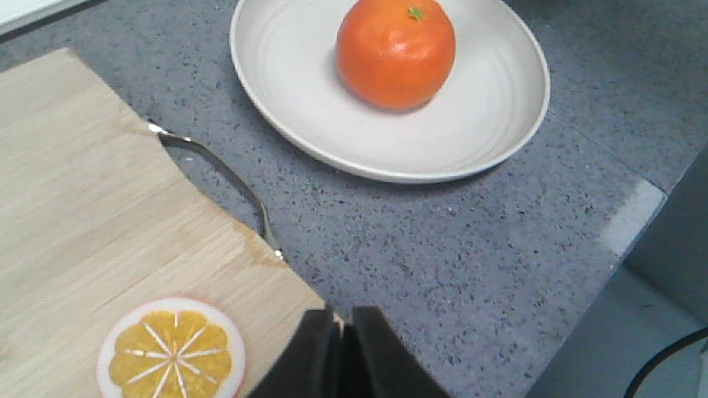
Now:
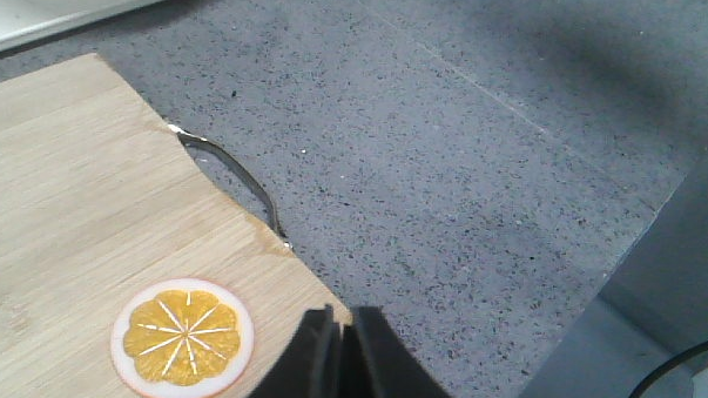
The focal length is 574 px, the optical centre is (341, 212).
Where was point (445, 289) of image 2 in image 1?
[445, 290]
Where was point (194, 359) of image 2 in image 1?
[184, 385]
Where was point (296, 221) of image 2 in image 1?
[288, 223]
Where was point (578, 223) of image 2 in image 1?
[584, 211]
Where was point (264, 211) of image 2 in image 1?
[254, 215]
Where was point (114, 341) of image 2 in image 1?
[100, 369]
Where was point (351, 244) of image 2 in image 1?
[347, 246]
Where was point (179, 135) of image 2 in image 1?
[160, 136]
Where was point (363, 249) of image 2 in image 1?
[359, 251]
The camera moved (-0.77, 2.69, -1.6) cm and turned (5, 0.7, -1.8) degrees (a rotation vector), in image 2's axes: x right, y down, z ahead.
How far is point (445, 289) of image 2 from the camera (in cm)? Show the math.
Match in image 1: (445, 290)
Lens distortion: small
With the camera's turn undone = (445, 290) rotated by (-5, -0.7, 1.8) degrees = (436, 345)
Disparity in y = 345 − 289 = 56 px
Pixels from centre = 345 − 212 = 133 px
Depth = (focal length × move down − pixels from centre × move ahead) / disparity = (574 × 2.69 − 133 × (-1.6)) / 56 = (1544.06 − (-212.8)) / 56 = 1756.86 / 56 = 31.4 cm
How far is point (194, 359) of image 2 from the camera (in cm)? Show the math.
Match in image 1: (184, 385)
Lens distortion: small
With the camera's turn undone = (184, 385) rotated by (-5, -0.7, 1.8) degrees = (165, 437)
Disparity in y = 437 − 359 = 78 px
Pixels from centre = 437 − 212 = 225 px
Depth = (focal length × move down − pixels from centre × move ahead) / disparity = (574 × 2.69 − 225 × (-1.6)) / 78 = (1544.06 − (-360)) / 78 = 1904.06 / 78 = 24.4 cm
